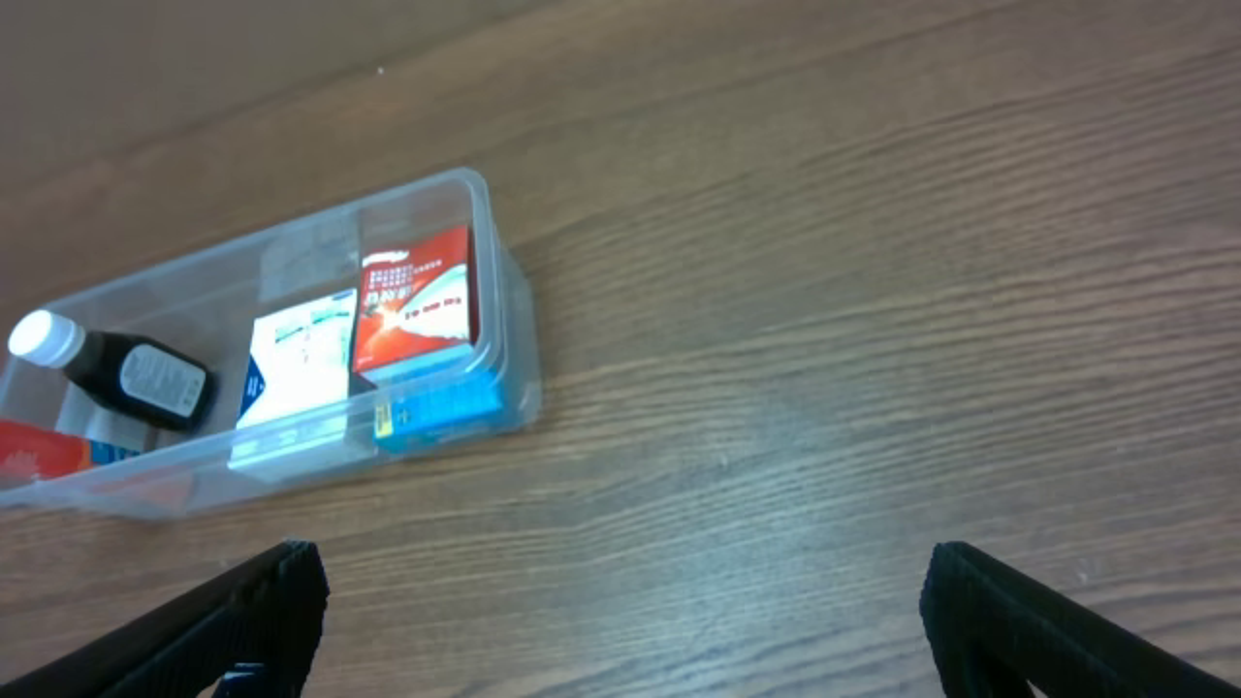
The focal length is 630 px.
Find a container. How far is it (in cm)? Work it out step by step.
Location: (190, 301)
Edge pixels: (223, 243), (290, 488)
Apparent size = sqrt((290 - 223)**2 + (488 - 243)**2) = 254 px
Actual size ~ 15.8 cm
Depth = focal length * actual size / apparent size = 630 * 15.8 / 254 = 39.2 cm
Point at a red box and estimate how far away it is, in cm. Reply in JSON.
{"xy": [415, 317], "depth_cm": 35.6}
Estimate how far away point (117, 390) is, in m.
0.396
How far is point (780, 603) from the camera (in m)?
0.306
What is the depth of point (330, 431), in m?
0.349
